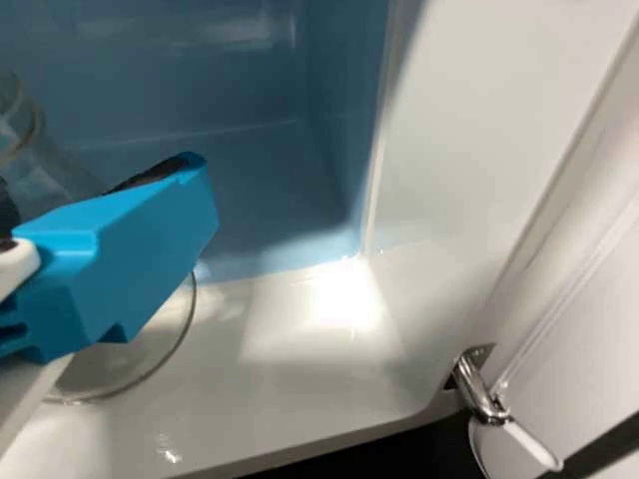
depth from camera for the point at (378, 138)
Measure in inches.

7.0

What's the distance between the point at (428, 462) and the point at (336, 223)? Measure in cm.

11.6

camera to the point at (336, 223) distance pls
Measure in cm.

22.2

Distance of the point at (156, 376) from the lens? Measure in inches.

7.0

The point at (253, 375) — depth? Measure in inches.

7.1

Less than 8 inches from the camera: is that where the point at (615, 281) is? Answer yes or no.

yes

